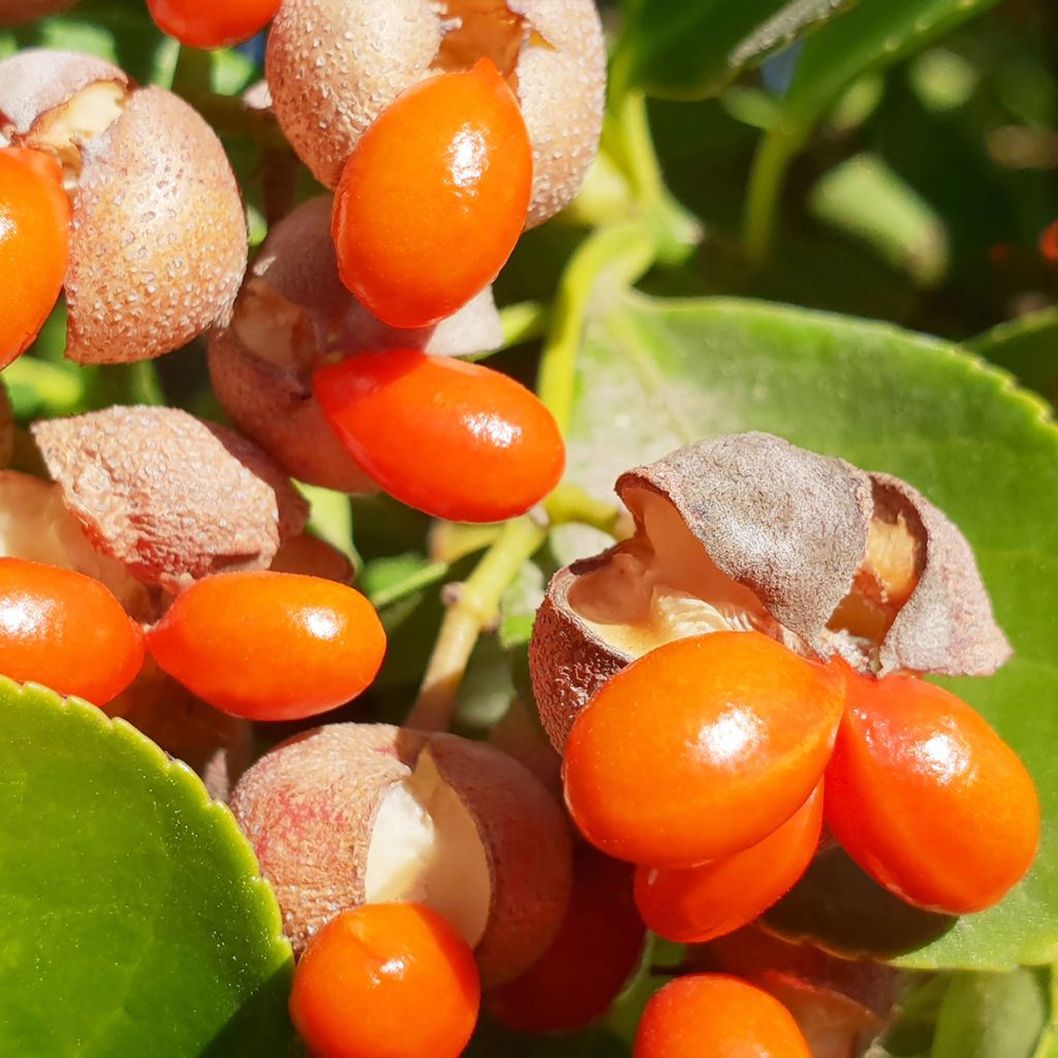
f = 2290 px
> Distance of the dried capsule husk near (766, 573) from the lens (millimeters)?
54
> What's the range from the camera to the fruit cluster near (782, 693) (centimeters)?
5.1
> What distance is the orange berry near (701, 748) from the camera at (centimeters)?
5.0
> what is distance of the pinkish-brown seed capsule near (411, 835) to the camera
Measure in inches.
2.3
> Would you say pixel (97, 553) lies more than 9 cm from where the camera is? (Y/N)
N
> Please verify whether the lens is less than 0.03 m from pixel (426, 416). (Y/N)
N
